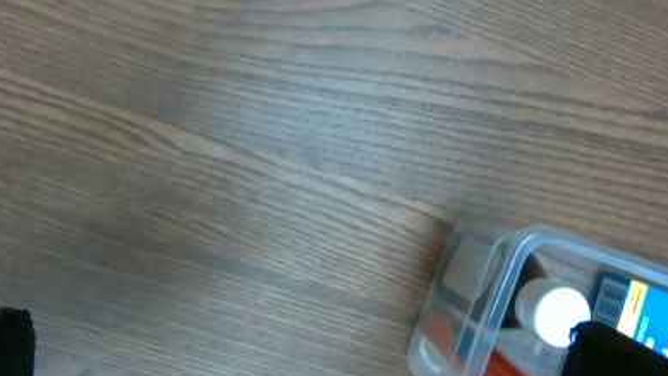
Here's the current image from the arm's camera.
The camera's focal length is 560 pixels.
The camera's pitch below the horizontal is 76°.
